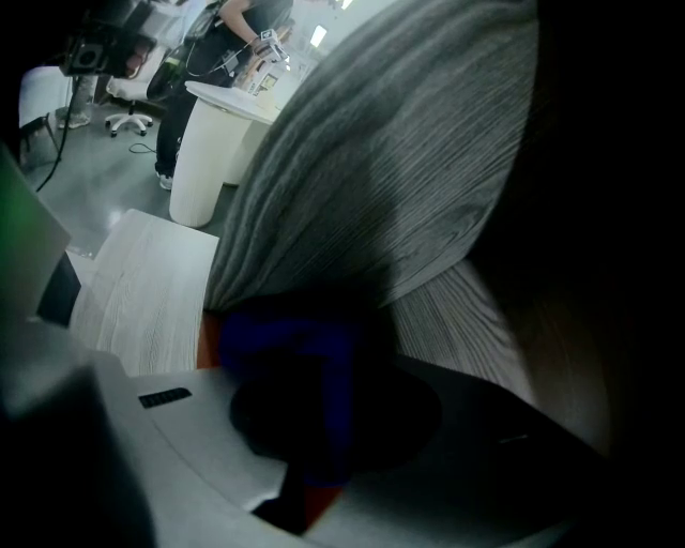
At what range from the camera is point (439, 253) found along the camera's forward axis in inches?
3.44

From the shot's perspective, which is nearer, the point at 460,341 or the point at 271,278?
the point at 271,278

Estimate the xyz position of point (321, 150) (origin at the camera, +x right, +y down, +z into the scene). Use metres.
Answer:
(-0.005, -0.028, 0.033)

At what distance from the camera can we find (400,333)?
0.127 m

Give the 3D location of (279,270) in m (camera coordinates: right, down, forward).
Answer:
(-0.026, 0.000, 0.066)

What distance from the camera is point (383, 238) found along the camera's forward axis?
65mm

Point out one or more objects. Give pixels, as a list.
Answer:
- blue cloth (304, 347)

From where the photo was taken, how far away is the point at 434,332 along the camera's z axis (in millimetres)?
109

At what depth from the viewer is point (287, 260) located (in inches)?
2.43

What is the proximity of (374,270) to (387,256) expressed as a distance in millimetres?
12

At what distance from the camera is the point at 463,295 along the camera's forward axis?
3.91 inches

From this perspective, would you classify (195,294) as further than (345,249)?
Yes

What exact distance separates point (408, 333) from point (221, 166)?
102.4 cm

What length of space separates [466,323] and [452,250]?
0.053m

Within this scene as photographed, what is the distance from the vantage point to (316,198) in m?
0.044

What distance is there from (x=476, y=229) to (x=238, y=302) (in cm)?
14.2

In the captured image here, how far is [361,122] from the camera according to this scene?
0.095 feet

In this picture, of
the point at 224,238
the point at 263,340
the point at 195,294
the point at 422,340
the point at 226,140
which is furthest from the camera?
the point at 226,140
